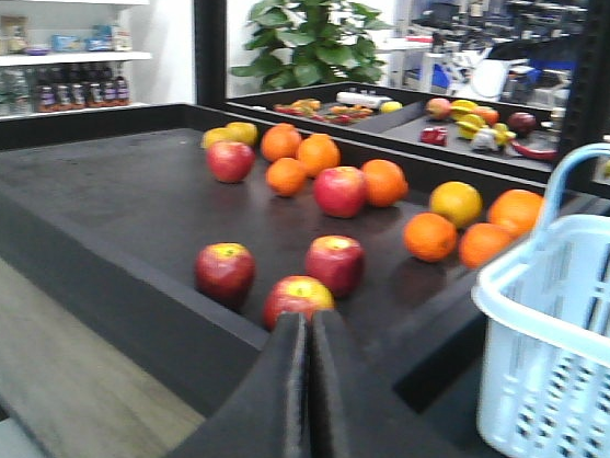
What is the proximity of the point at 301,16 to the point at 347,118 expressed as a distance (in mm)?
1684

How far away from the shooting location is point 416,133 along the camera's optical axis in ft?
5.46

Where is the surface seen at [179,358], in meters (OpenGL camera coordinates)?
(-0.132, -0.136, -0.572)

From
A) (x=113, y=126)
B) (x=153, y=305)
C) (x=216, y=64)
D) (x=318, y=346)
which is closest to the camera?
(x=318, y=346)

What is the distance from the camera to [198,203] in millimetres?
1014

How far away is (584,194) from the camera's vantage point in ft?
3.12

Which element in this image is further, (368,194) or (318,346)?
(368,194)

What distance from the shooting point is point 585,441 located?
0.41 meters

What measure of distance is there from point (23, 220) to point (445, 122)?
141.8cm

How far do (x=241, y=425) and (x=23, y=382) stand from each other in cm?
127.2

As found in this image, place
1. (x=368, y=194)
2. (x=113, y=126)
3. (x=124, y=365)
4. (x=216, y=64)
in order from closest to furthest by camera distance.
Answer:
1. (x=124, y=365)
2. (x=368, y=194)
3. (x=113, y=126)
4. (x=216, y=64)

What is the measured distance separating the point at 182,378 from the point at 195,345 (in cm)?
5.5

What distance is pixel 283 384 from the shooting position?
0.284 feet

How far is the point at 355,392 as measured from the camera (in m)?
0.08

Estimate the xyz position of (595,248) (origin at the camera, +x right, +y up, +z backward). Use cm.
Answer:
(31.2, -2.1, -59.0)

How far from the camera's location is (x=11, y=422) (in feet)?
4.56

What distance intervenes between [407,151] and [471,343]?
2.571ft

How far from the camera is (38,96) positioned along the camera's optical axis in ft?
9.44

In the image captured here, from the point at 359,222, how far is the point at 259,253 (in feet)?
0.73

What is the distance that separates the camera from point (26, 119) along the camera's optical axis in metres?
1.28

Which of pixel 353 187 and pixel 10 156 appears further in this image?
pixel 10 156

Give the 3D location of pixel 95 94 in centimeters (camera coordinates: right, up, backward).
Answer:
(-118.0, 75.8, -305.8)

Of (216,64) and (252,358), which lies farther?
(216,64)
